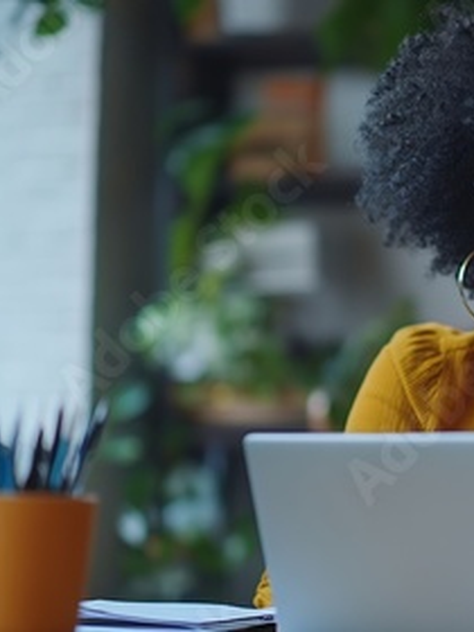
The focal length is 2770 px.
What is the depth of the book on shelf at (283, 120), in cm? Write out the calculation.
Edges: (275, 71), (275, 182)
Actual span ~ 23.7 cm
Apparent span = 182 - 71 = 111 px
Depth = focal length * actual span / apparent span = 2770 * 23.7 / 111 = 591.4 cm
